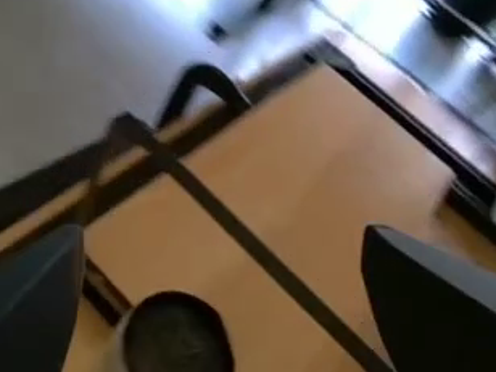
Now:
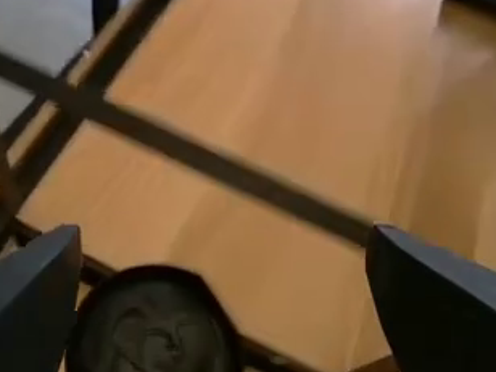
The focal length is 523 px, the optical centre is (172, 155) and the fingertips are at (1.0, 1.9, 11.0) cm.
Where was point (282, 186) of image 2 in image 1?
[291, 274]
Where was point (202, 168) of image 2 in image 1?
[238, 240]
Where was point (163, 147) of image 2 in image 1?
[216, 215]
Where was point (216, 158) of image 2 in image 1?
[252, 237]
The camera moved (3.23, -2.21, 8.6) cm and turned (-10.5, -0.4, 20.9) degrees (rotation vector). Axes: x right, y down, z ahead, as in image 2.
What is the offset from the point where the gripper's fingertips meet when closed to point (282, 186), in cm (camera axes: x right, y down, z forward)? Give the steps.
Same point in image 1: (291, 274)
Lens distortion: small
Without the rotation = (291, 274) rotated by (10.5, 0.4, -20.9) degrees = (310, 129)
Parallax in y = 129 - 186 = -57 px
Pixels from centre = 129 - 155 = -26 px
Depth = (focal length * move down - pixels from centre * move ahead) / parallax = (523 * (-2.21) - (-26) * 8.6) / (-57) = (-1155.83 - (-223.6)) / (-57) = -932.23 / (-57) = 16.4 cm
Right of the camera = (x - centre x) * depth / focal length = (282 - 172) * 16.4 / 523 = 3.4 cm
Down from the camera = (y - centre y) * depth / focal length = (186 - 155) * 16.4 / 523 = 1.0 cm
From the fingertips = (right, down, depth) - fingertips = (3.4, 1.0, 16.4) - (1.0, 1.9, 11.0) = (2.4, -0.9, 5.4) cm
Would closing now pinch that exact spot? no
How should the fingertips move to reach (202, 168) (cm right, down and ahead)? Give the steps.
Same point in image 1: (238, 240)
Lens distortion: small
Without the rotation = (238, 240) rotated by (10.5, 0.4, -20.9) degrees = (250, 116)
Parallax in y = 116 - 168 = -52 px
Pixels from centre = 116 - 155 = -39 px
Depth = (focal length * move down - pixels from centre * move ahead) / parallax = (523 * (-2.21) - (-39) * 8.6) / (-52) = (-1155.83 - (-335.4)) / (-52) = -820.43 / (-52) = 15.8 cm
Right of the camera = (x - centre x) * depth / focal length = (202 - 172) * 15.8 / 523 = 0.9 cm
Down from the camera = (y - centre y) * depth / focal length = (168 - 155) * 15.8 / 523 = 0.4 cm
From the fingertips = (right, down, depth) - fingertips = (0.9, 0.4, 15.8) - (1.0, 1.9, 11.0) = (-0.1, -1.5, 4.8) cm
Would closing now pinch that exact spot? no
